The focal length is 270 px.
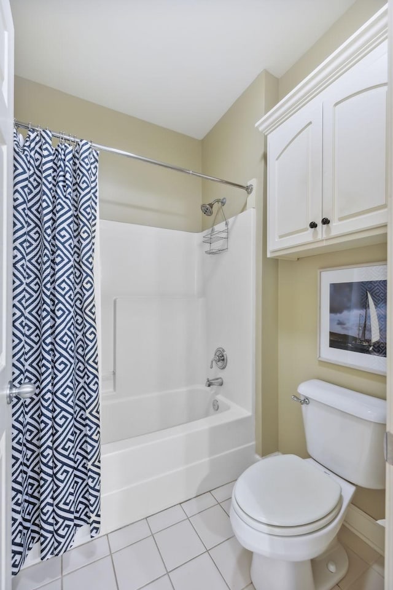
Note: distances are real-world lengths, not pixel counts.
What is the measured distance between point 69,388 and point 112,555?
83cm

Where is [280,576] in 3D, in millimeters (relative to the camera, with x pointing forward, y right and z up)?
(1047, 330, -1101)

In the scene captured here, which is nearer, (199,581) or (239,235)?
(199,581)

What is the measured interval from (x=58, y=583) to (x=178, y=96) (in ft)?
9.50

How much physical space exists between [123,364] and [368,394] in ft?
5.36

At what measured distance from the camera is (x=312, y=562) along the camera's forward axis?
1204 millimetres

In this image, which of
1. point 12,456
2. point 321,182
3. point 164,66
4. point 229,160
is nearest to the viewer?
point 12,456

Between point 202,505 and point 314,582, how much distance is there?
62 centimetres

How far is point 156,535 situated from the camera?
1.34 metres

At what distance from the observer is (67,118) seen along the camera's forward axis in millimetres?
2002

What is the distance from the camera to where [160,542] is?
1.30 metres

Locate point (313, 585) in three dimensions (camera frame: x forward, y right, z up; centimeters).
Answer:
(107, 47, -116)

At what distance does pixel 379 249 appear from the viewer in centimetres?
125

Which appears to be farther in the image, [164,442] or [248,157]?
[248,157]

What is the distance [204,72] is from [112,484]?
8.39ft

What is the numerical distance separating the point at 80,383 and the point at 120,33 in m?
1.96

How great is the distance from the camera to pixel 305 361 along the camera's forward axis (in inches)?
64.5

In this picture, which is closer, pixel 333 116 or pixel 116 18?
pixel 333 116

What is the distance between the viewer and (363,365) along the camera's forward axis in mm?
1312

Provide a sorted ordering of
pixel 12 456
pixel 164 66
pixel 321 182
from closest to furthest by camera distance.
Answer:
pixel 12 456 → pixel 321 182 → pixel 164 66

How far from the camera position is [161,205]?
7.86 feet

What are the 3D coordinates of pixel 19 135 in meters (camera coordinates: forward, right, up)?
(1.19, -0.79, 0.71)

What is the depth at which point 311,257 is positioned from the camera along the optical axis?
5.30 ft
